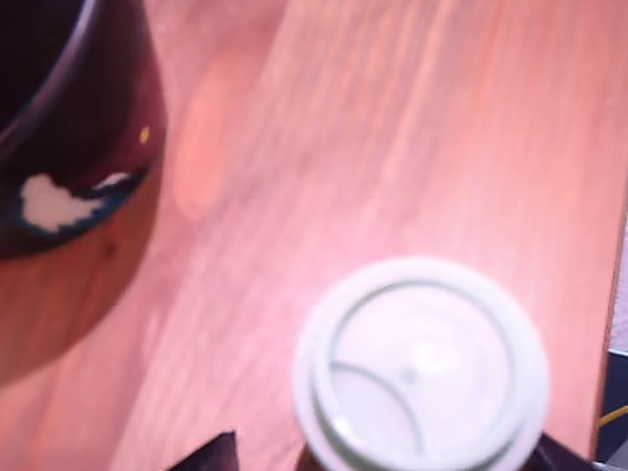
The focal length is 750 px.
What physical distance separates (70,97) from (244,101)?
5.4 centimetres

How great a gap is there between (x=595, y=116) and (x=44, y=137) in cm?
11.5

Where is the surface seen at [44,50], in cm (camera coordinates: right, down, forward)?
(-4.0, -2.7, 11.6)

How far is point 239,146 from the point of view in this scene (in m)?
0.169

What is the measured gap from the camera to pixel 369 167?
16.5 centimetres

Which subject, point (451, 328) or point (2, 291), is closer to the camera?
point (451, 328)

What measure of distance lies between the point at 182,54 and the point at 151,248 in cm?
5.1

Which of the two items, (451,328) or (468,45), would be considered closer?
(451,328)

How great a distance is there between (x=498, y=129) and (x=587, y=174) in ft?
0.071

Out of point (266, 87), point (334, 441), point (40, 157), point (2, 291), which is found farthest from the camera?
point (266, 87)

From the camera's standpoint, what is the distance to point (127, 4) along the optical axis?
13.4cm

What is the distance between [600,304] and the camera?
14.8 cm

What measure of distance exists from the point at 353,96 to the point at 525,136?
4.0 cm

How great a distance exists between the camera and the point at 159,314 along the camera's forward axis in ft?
0.498

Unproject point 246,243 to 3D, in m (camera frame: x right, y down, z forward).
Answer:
(-0.014, 0.002, 0.158)

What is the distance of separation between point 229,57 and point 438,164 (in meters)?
0.056

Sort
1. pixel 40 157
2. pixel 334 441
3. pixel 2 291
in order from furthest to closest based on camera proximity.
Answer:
1. pixel 2 291
2. pixel 40 157
3. pixel 334 441

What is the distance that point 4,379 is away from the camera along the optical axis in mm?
147

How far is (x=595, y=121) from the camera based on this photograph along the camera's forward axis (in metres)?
0.168

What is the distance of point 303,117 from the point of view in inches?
6.77

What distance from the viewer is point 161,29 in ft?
0.608

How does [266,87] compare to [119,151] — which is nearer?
[119,151]

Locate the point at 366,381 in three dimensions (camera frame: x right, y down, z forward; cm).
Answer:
(0.7, 2.0, 10.2)
